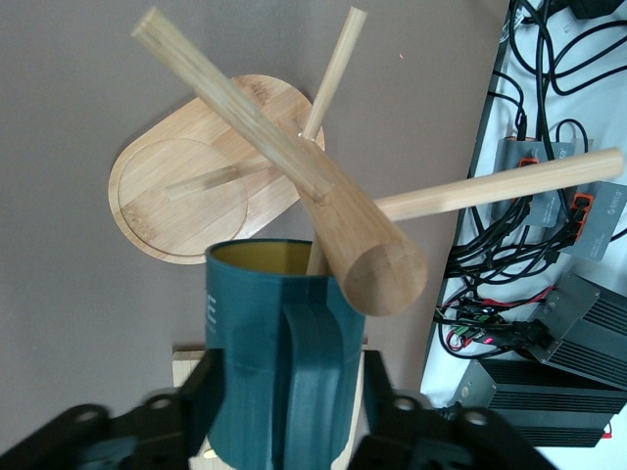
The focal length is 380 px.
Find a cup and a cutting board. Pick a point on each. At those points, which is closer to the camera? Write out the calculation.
Cup: pixel (288, 332), depth: about 13.9 cm
Cutting board: pixel (192, 144), depth: about 34.7 cm
Compare the depths: 13.9 < 34.7
Closer: cup
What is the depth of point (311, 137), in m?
0.247
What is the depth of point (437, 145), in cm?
40.1
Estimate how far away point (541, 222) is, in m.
0.419
